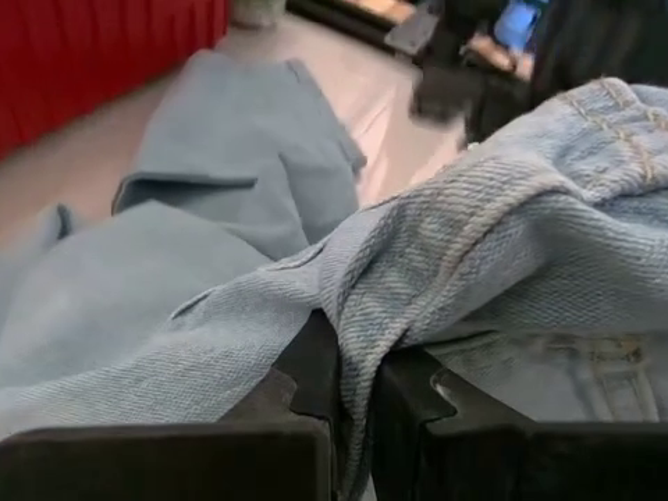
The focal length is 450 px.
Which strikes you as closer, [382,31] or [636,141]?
[636,141]

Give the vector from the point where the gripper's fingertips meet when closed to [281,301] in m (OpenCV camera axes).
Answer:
(-0.016, -0.008, 0.001)

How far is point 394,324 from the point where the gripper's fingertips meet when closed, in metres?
0.028

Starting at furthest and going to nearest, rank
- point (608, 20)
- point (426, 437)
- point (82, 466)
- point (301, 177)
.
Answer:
1. point (301, 177)
2. point (608, 20)
3. point (426, 437)
4. point (82, 466)

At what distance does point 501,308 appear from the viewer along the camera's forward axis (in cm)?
10.1

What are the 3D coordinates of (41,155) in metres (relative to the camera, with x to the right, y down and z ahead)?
(-0.282, -0.092, 0.412)

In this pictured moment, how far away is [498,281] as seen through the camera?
0.089 meters

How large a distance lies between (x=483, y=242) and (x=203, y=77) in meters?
0.496

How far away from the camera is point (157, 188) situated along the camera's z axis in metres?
0.392

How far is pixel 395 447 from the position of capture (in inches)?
2.72

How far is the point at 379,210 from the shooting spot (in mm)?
91

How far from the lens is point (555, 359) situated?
4.59 inches

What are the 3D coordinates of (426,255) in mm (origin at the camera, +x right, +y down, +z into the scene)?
(17, 1, 88)

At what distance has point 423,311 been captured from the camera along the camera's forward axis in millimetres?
85

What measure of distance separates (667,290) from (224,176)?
14.50 inches

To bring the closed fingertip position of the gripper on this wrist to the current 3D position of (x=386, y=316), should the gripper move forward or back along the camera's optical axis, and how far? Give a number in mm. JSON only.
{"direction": "back", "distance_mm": 24}

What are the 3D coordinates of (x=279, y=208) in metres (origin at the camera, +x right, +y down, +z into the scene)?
(-0.051, -0.039, 0.412)

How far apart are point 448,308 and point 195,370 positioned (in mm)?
69

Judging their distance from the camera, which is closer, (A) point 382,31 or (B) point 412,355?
(B) point 412,355

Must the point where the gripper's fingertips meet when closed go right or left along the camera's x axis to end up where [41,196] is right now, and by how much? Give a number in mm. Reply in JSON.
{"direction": "left", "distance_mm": 265}

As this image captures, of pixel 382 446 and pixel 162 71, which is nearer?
pixel 382 446

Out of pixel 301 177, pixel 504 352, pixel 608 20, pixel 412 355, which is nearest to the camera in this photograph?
pixel 412 355

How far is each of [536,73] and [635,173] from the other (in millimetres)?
203

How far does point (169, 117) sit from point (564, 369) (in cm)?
42.6

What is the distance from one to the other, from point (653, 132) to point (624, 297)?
0.120ft

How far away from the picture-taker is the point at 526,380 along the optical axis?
0.115m

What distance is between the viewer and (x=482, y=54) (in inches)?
24.76
